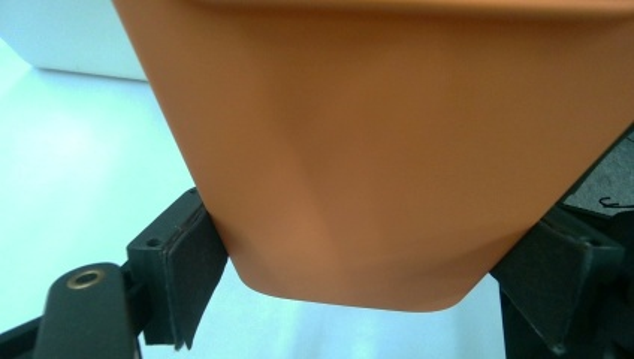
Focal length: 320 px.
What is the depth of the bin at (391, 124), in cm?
5.2
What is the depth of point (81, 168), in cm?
22.9
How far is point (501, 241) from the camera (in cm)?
6.9
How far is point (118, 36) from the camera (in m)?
0.235
